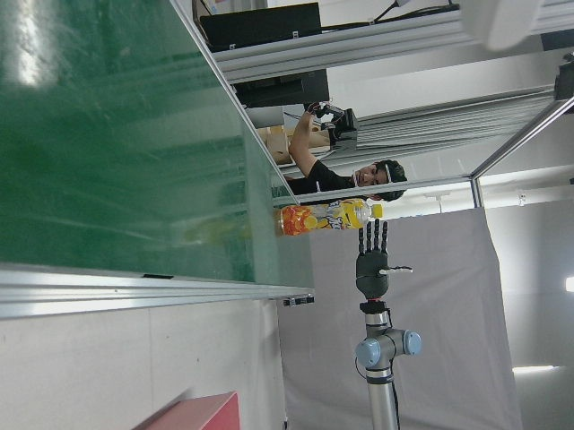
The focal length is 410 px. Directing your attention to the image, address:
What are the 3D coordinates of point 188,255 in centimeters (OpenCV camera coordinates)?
(-8.2, 3.4, 34.1)

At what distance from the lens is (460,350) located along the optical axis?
167.1 centimetres

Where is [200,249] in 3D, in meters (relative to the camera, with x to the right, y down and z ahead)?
(-0.079, 0.031, 0.371)

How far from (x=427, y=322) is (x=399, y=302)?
13.6 cm

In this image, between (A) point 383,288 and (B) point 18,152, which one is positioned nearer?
(B) point 18,152

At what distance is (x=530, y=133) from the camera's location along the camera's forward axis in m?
1.265

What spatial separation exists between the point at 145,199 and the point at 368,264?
1.196m

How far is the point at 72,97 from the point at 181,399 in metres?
0.701

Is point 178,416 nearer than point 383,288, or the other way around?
point 178,416

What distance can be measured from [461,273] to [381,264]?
1.738 feet

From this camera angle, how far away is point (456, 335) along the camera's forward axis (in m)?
1.682

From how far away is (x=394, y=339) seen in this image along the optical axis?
1.313 metres

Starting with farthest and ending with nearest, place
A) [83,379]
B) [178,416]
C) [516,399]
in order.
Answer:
[516,399]
[178,416]
[83,379]

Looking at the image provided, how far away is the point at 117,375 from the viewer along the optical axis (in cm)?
58.1

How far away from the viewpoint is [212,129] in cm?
45.4

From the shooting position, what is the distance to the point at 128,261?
0.802 ft

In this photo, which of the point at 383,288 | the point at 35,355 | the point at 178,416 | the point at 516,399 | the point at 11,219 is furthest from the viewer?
the point at 516,399

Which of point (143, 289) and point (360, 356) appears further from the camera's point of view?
point (360, 356)

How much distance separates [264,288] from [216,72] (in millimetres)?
337

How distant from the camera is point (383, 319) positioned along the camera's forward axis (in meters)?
1.372

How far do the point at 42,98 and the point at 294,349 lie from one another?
171.7cm

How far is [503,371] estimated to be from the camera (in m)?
1.631

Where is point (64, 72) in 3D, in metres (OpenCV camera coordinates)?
(-0.110, -0.070, 0.203)
